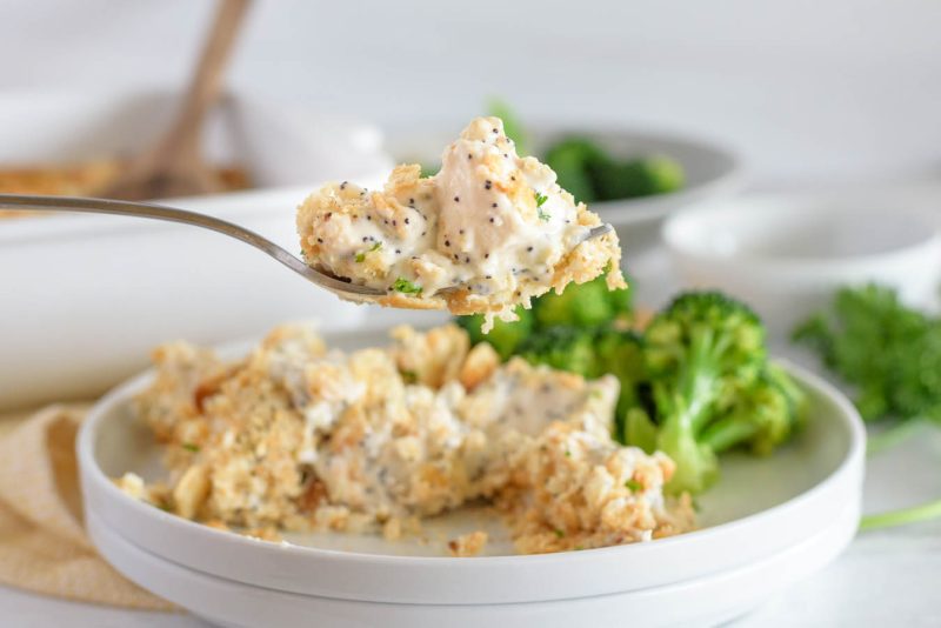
The vector from the white plate seen at [384, 573] to the steamed broccoli floret seen at [699, 376] has a length of 15.8 cm.
The straight-line distance between the point at [394, 242] and the point at [512, 246] is 3.0 cm.
Looking at the steamed broccoli floret seen at [699, 376] and the white plate seen at [384, 573], the camera sits closer to the white plate.
Measured from the camera, the point at [552, 472] is 53.1 cm away.
Seen from the camera, the point at [580, 229] lies at a depth of 49.3 cm.
